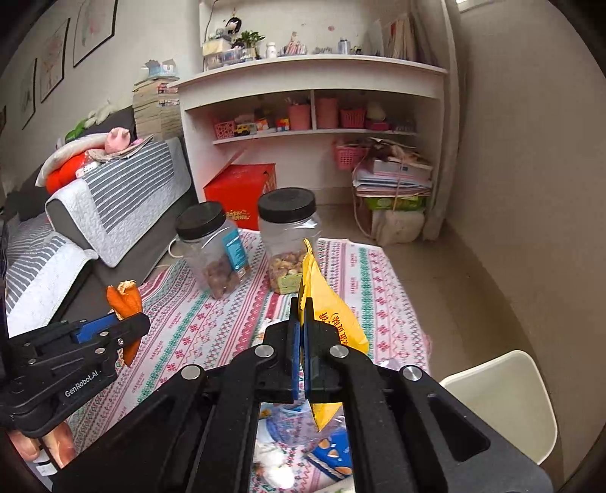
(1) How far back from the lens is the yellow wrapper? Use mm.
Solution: 133 mm
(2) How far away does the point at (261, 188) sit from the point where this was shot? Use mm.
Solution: 921 mm
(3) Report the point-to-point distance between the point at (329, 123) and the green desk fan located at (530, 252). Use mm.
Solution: Green desk fan not visible
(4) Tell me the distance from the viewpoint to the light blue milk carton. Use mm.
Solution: Light blue milk carton not found
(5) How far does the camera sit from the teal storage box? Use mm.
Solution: No teal storage box in view
